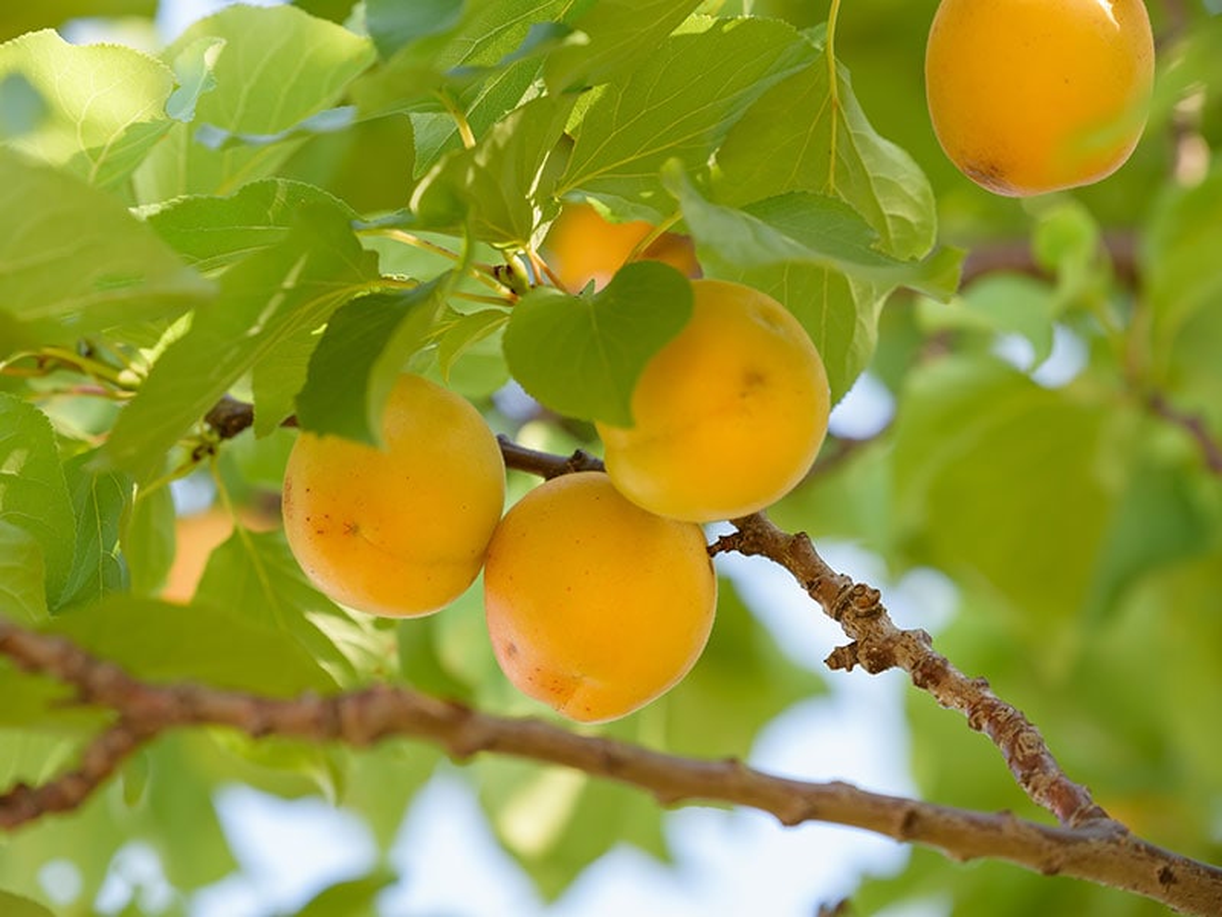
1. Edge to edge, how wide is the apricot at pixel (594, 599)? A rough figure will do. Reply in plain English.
To fit around the apricot at pixel (594, 599), the fingers should spread 47 mm.
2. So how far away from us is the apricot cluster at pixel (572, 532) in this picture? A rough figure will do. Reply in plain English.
The scene depth at the apricot cluster at pixel (572, 532) is 479 mm.
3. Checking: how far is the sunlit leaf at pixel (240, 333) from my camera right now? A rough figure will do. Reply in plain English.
The camera sees the sunlit leaf at pixel (240, 333) at a depth of 445 mm.
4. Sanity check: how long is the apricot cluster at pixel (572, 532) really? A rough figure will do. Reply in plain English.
The longest visible dimension of the apricot cluster at pixel (572, 532) is 103 mm.
